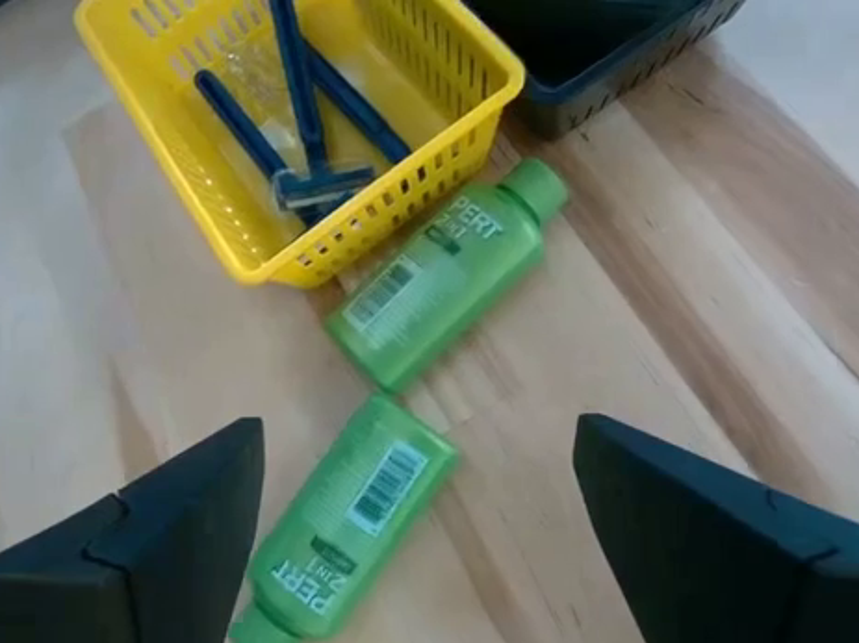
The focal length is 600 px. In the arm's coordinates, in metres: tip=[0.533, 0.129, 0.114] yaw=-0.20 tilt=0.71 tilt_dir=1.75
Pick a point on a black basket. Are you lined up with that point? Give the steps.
Black basket: at (644, 37)
Going straight down, the gripper lands at: (502, 473)
Gap right in the picture ~ 0.057 m
Gap up in the picture ~ 0.128 m
Picture right, in the arm's axes = (cos(yaw), sin(yaw)) = (cos(-0.20), sin(-0.20)) = (0.980, -0.199)
Picture up, in the arm's axes = (-sin(yaw), cos(yaw)) = (0.199, 0.980)
Move = gap right * picture right + gap up * picture up = 0.057 * (0.980, -0.199) + 0.128 * (0.199, 0.980) = (0.081, 0.114) m
Goal = tip + move = (0.533, 0.129) + (0.081, 0.114) = (0.614, 0.243) m
Distance to move = sqrt(0.081**2 + 0.114**2) = 0.140 m
Lined up (within 0.02 m)? 0.140 >= 0.02, so no
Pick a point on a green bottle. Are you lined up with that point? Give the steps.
Green bottle: at (475, 249)
Going straight down, the gripper lands at: (502, 473)
Gap right in the picture ~ -0.002 m
Gap up in the picture ~ 0.074 m
Picture right, in the arm's axes = (cos(yaw), sin(yaw)) = (cos(-0.20), sin(-0.20)) = (0.980, -0.199)
Picture up, in the arm's axes = (-sin(yaw), cos(yaw)) = (0.199, 0.980)
Move = gap right * picture right + gap up * picture up = -0.002 * (0.980, -0.199) + 0.074 * (0.199, 0.980) = (0.013, 0.073) m
Goal = tip + move = (0.533, 0.129) + (0.013, 0.073) = (0.546, 0.202) m
Distance to move = sqrt(0.013**2 + 0.073**2) = 0.074 m
Lined up (within 0.02 m)? 0.074 >= 0.02, so no
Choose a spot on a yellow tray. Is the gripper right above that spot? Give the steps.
Yellow tray: at (425, 62)
Going straight down, the gripper lands at: (502, 473)
Gap right in the picture ~ -0.017 m
Gap up in the picture ~ 0.157 m
Picture right, in the arm's axes = (cos(yaw), sin(yaw)) = (cos(-0.20), sin(-0.20)) = (0.980, -0.199)
Picture up, in the arm's axes = (-sin(yaw), cos(yaw)) = (0.199, 0.980)
Move = gap right * picture right + gap up * picture up = -0.017 * (0.980, -0.199) + 0.157 * (0.199, 0.980) = (0.015, 0.157) m
Goal = tip + move = (0.533, 0.129) + (0.015, 0.157) = (0.548, 0.286) m
Distance to move = sqrt(0.015**2 + 0.157**2) = 0.158 m
Lined up (within 0.02 m)? 0.158 >= 0.02, so no
